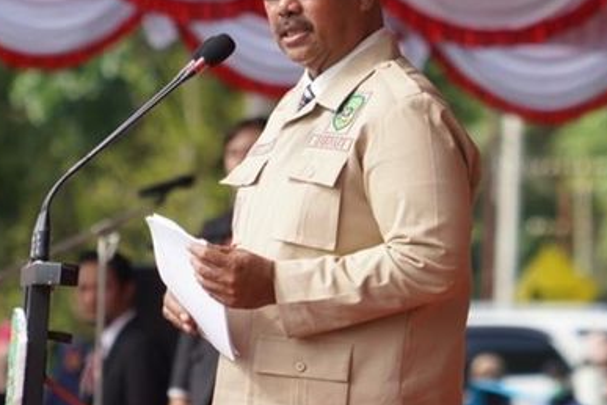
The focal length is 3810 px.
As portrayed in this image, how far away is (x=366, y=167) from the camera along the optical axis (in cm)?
777

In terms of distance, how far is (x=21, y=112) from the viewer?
36437 millimetres

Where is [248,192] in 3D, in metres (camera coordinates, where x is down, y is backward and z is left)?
(-0.02, -8.15, 0.12)

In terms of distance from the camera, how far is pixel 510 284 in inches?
2473

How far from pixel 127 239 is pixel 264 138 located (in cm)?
2649

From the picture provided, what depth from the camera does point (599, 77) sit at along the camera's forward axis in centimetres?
2021

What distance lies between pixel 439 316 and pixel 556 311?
36687 millimetres

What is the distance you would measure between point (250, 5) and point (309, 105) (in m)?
6.58

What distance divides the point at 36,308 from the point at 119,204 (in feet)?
104

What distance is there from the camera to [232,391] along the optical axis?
25.7ft

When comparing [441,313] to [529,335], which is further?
[529,335]

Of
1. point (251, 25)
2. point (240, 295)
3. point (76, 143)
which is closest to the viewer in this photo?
point (240, 295)

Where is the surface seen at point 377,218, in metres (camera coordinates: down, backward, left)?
(0.03, -7.74, -0.15)

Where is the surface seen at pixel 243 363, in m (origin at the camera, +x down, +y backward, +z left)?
(0.33, -7.81, 0.12)

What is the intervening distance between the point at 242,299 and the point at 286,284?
124mm

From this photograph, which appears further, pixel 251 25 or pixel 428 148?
pixel 251 25

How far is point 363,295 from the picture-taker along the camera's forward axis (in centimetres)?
755

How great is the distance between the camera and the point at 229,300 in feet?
24.6

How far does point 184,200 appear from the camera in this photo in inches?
1541

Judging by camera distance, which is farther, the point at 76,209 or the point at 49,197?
the point at 76,209

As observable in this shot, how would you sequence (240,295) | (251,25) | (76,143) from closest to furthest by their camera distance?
(240,295), (251,25), (76,143)

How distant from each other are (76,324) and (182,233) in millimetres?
32230

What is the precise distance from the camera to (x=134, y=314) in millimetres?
16607
